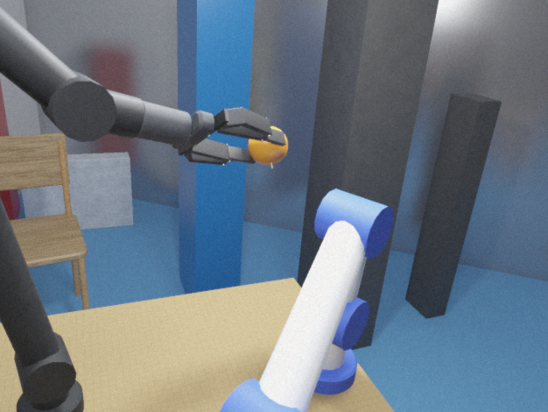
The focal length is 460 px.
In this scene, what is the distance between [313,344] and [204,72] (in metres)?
1.454

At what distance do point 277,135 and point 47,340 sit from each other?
42.6 centimetres

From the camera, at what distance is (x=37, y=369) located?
60.3 cm

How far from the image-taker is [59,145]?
204.8cm

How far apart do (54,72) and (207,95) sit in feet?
4.559

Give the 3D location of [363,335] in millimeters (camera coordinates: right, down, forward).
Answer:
(415, 596, 2134)

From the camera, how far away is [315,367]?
1.794ft

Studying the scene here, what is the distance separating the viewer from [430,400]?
190.7 cm

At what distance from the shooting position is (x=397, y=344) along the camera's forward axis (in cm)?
221.5

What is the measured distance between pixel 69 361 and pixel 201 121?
375 mm

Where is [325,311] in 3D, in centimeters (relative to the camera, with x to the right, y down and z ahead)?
(6.5, 13.3, 58.3)

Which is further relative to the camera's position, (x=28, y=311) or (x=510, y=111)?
(x=510, y=111)

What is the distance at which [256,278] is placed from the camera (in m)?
2.649

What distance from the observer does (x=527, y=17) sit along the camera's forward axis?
93.83 inches

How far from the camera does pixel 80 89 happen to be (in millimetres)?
486

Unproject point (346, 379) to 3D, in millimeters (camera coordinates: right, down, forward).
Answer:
(117, 281, 751)

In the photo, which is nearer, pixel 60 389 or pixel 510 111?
pixel 60 389

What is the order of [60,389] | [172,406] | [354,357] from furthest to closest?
1. [354,357]
2. [172,406]
3. [60,389]

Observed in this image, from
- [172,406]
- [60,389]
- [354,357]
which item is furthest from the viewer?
[354,357]

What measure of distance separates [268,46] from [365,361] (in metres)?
1.884

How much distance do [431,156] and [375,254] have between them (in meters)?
2.261

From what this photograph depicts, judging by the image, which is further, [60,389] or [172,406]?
[172,406]

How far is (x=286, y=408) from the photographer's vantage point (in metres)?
0.505
